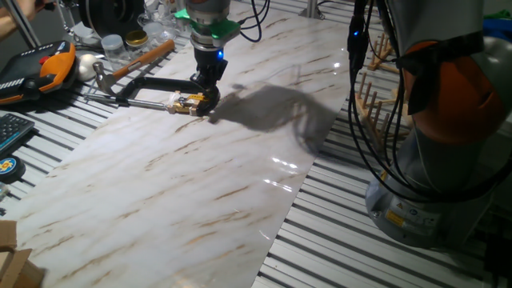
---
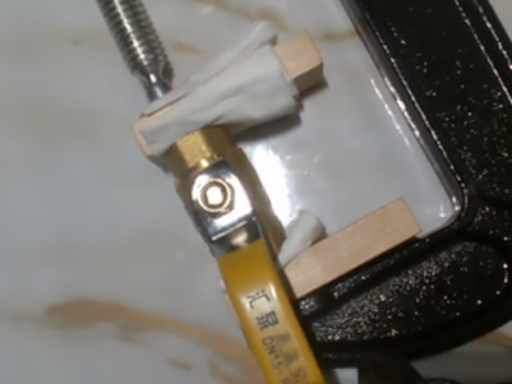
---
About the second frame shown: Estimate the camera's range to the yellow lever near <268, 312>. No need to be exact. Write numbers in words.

twenty-one centimetres

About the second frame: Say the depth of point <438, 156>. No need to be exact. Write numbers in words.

twenty-six centimetres

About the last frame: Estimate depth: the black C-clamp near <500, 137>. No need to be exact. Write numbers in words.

twenty-six centimetres

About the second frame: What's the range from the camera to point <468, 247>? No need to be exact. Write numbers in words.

twenty-five centimetres

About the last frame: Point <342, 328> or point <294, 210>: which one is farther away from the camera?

point <294, 210>

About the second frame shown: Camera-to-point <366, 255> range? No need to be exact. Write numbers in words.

twenty-three centimetres

